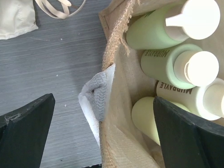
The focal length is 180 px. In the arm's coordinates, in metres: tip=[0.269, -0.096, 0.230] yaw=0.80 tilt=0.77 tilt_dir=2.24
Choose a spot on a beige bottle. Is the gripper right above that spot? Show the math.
Beige bottle: at (191, 98)
Spot straight below the gripper: (103, 98)
Offset right in the image ~ 0.147 m
Offset up in the image ~ -0.025 m
Image right, in the arm's axes = (cos(yaw), sin(yaw)) = (cos(0.80), sin(0.80)) = (0.697, 0.717)
Image up, in the arm's axes = (-sin(yaw), cos(yaw)) = (-0.717, 0.697)
Move = offset right * image right + offset up * image up = 0.147 * (0.697, 0.717) + (-0.025) * (-0.717, 0.697) = (0.120, 0.088) m
Target = tip + move = (0.269, -0.096) + (0.120, 0.088) = (0.389, -0.008) m
Distance to move = sqrt(0.120**2 + 0.088**2) = 0.149 m
Lined up (within 0.02 m)? 0.149 >= 0.02, so no
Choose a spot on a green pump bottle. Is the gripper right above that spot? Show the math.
Green pump bottle: at (155, 33)
Spot straight below the gripper: (103, 98)
Offset right in the image ~ 0.084 m
Offset up in the image ~ 0.070 m
Image right, in the arm's axes = (cos(yaw), sin(yaw)) = (cos(0.80), sin(0.80)) = (0.697, 0.717)
Image up, in the arm's axes = (-sin(yaw), cos(yaw)) = (-0.717, 0.697)
Move = offset right * image right + offset up * image up = 0.084 * (0.697, 0.717) + 0.070 * (-0.717, 0.697) = (0.008, 0.109) m
Target = tip + move = (0.269, -0.096) + (0.008, 0.109) = (0.277, 0.013) m
Distance to move = sqrt(0.008**2 + 0.109**2) = 0.109 m
Lined up (within 0.02 m)? 0.109 >= 0.02, so no
